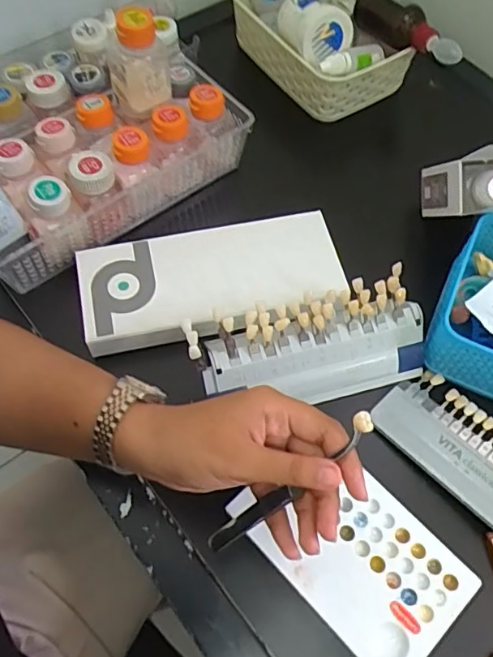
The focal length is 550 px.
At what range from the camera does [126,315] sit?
429 mm

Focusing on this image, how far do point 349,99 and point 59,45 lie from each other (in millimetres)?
290

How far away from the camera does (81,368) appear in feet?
1.16

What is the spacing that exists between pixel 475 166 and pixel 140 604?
0.49m

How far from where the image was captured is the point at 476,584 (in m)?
0.35

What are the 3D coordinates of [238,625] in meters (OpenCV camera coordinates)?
(-0.005, 0.193, 0.352)

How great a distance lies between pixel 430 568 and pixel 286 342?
18.1 centimetres

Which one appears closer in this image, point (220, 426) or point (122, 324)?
point (220, 426)

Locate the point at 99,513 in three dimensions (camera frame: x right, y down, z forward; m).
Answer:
(-0.137, 0.172, 0.508)

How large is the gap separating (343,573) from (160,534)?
12.6cm

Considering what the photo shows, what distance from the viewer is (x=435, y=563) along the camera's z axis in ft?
1.19

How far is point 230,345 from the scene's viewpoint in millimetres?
395

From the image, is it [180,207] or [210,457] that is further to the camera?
[180,207]

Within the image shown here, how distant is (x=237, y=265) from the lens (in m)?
0.46

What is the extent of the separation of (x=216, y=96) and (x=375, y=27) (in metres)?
0.21

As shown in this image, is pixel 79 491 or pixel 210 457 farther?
pixel 79 491

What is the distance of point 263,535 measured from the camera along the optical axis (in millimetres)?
368

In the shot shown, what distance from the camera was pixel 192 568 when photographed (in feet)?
1.21

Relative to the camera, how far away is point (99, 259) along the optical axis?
45.1 centimetres

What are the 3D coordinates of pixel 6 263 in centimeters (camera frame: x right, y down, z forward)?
(-18.3, -5.0, 42.3)

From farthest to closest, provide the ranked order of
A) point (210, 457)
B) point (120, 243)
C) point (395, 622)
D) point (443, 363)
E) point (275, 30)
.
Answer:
point (275, 30) → point (120, 243) → point (443, 363) → point (395, 622) → point (210, 457)

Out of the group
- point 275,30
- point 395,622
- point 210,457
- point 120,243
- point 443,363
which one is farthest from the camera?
point 275,30

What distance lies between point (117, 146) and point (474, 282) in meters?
0.32
